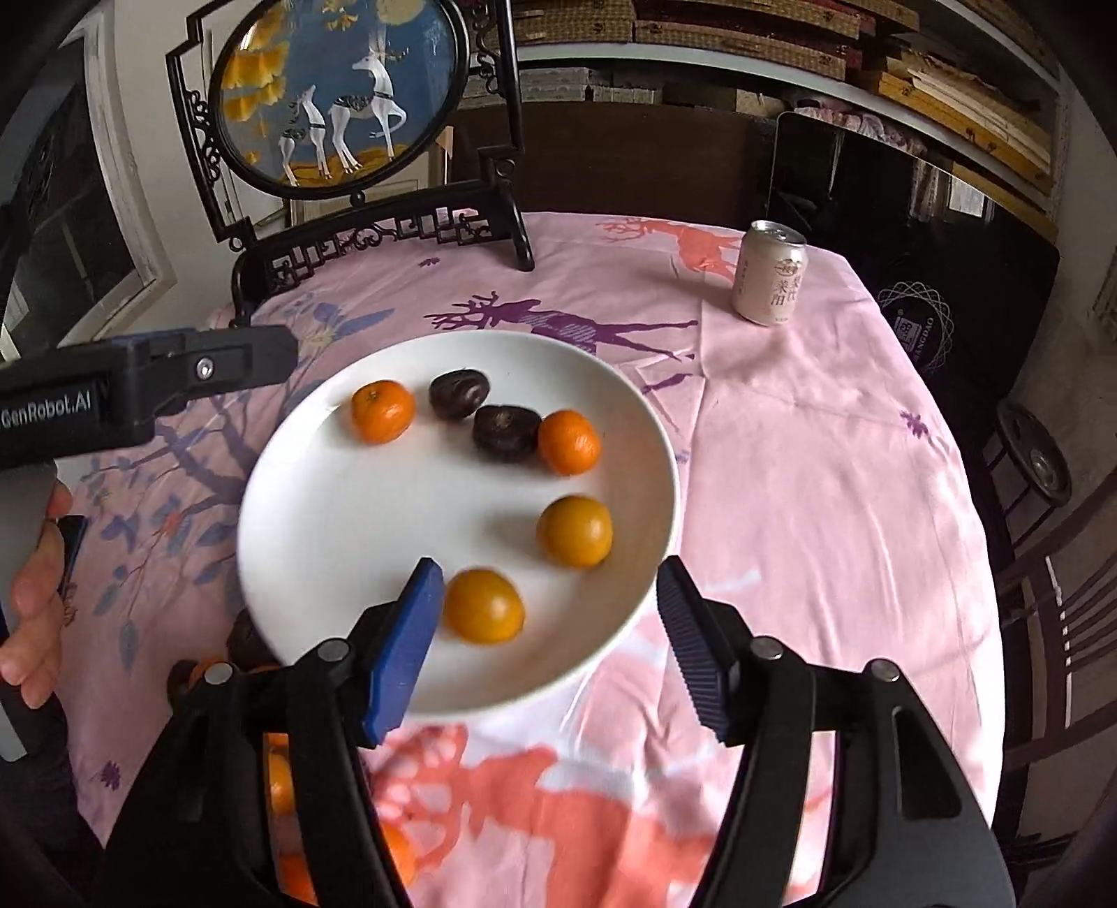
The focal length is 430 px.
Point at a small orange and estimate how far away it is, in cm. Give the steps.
Pixel: (576, 524)
Edge pixels: (537, 531), (612, 531)
Apparent span = 612 − 537 = 75 px
Actual span ≈ 3.6 cm
Distance = focal length × actual span ÷ apparent span = 430 × 3.6 ÷ 75 = 20.6 cm
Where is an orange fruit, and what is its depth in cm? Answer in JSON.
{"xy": [382, 408], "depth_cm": 25.2}
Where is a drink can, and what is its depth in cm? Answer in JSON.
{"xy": [773, 253], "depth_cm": 30.4}
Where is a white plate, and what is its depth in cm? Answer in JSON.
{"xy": [339, 518], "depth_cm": 23.9}
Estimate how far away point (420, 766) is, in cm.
15.5
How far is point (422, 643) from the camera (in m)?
0.098
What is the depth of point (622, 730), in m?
0.165
